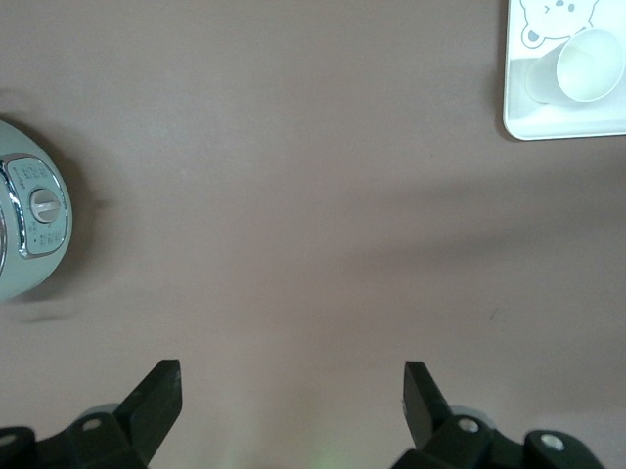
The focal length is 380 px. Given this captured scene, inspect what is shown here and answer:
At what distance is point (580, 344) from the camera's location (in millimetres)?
587

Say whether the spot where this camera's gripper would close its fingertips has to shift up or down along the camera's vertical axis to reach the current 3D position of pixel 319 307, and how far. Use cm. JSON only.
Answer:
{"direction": "down", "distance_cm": 4.0}

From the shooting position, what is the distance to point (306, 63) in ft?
1.62

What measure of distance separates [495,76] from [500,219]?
0.638ft

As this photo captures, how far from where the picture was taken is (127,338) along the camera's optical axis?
1.873ft

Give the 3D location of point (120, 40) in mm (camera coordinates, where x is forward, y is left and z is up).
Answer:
(483, 251, 255)

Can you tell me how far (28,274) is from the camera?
456mm

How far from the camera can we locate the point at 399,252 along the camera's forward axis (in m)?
0.55

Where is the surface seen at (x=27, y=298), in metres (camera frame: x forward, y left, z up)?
(0.554, 0.425, -0.088)

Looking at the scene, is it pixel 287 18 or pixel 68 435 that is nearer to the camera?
pixel 68 435

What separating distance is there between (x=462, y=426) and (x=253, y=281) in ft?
1.54

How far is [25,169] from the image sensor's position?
42.9cm

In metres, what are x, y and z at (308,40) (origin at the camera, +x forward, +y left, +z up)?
(0.487, 0.010, 0.256)

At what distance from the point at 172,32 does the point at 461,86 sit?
38.3cm

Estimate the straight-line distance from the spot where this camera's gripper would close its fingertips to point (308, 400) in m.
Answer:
0.48

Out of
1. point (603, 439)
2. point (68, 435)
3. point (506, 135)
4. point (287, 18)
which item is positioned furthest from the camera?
point (603, 439)

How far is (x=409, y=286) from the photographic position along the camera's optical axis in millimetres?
561

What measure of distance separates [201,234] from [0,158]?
0.776 ft

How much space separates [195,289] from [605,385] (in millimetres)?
664

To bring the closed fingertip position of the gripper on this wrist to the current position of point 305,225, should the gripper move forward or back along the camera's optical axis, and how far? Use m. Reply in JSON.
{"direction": "forward", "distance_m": 0.374}

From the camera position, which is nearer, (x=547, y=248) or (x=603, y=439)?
(x=547, y=248)

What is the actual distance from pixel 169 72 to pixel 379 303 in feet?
1.41

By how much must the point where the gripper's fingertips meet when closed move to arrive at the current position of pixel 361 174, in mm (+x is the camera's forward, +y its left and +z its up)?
(361, -73, 151)

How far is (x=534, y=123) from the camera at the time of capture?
1.678 feet

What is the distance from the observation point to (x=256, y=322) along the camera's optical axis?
0.57 metres

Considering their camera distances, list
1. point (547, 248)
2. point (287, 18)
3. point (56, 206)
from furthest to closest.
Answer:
1. point (547, 248)
2. point (287, 18)
3. point (56, 206)

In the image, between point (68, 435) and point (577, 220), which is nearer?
point (68, 435)
